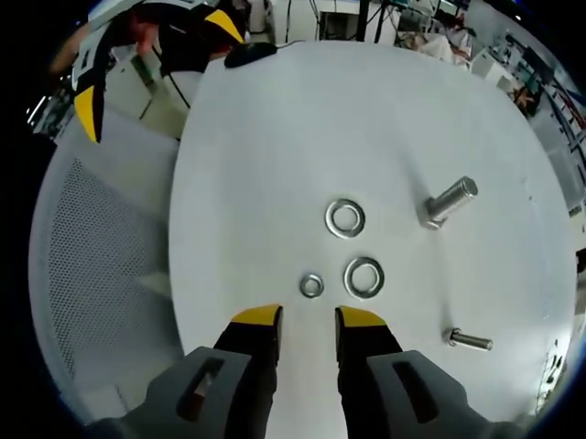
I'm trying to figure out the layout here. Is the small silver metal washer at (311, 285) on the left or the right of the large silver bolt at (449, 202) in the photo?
Left
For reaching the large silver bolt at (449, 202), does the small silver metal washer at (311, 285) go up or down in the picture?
Up
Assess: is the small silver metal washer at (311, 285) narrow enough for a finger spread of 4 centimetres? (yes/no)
Yes
